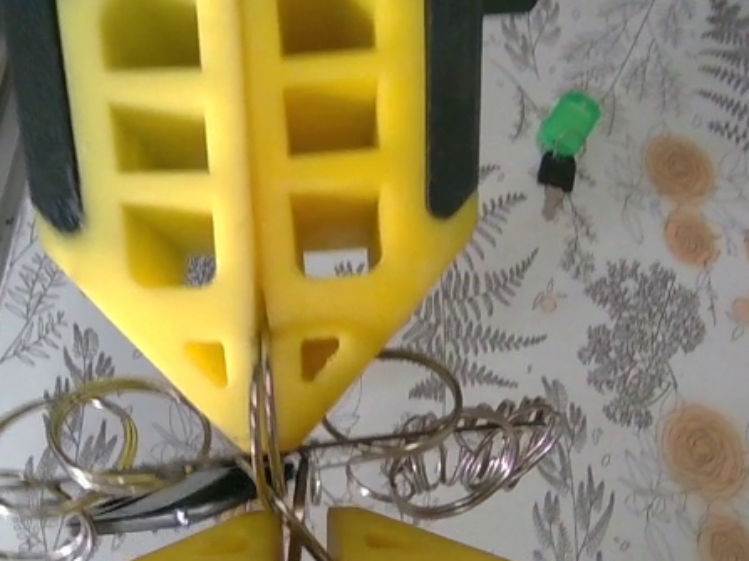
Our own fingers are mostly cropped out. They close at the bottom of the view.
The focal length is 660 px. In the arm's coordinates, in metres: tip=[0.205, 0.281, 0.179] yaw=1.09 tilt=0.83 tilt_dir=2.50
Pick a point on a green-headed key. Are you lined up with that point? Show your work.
Green-headed key: pixel (568, 128)
Where the gripper would land if lowered vertically: (231, 547)
Error right in the picture: about 0.166 m
Error up in the picture: about 0.195 m
Picture right, in the arm's axes = (cos(yaw), sin(yaw)) = (cos(1.09), sin(1.09)) = (0.462, 0.887)
Picture up, in the arm's axes = (-sin(yaw), cos(yaw)) = (-0.887, 0.462)
Move = error right * picture right + error up * picture up = 0.166 * (0.462, 0.887) + 0.195 * (-0.887, 0.462) = (-0.096, 0.237) m
New position = tip + move = (0.205, 0.281) + (-0.096, 0.237) = (0.109, 0.518) m
Length of the move = sqrt((-0.096)^2 + 0.237^2) = 0.256 m
Lined up (within 0.02 m)? 0.256 >= 0.02, so no
